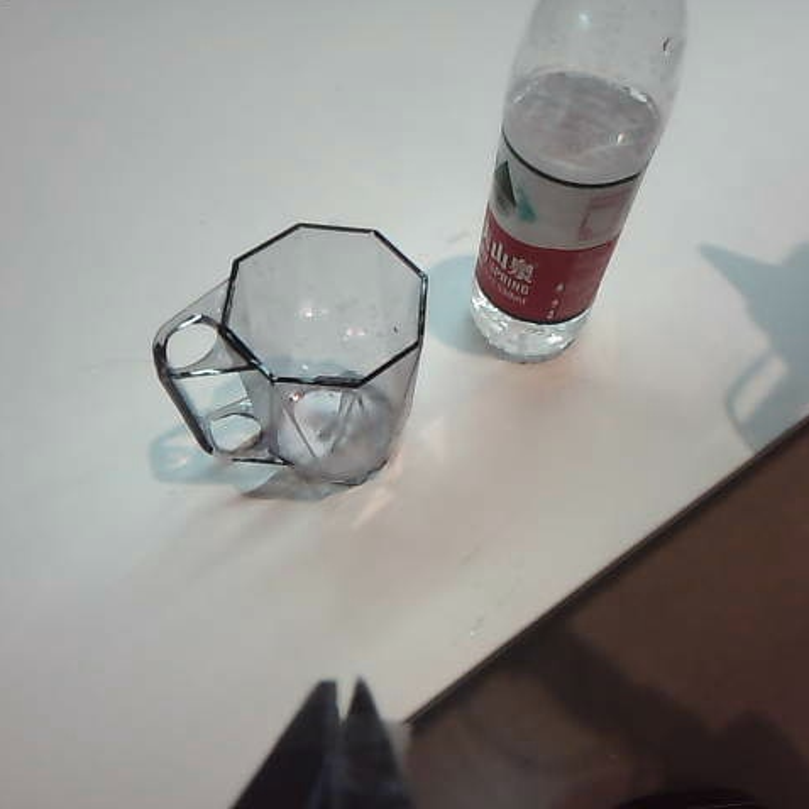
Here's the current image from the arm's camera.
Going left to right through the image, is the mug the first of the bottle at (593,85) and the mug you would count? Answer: yes
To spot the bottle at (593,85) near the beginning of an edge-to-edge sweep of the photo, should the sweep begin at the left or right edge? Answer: right
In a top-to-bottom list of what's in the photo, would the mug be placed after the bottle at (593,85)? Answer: yes
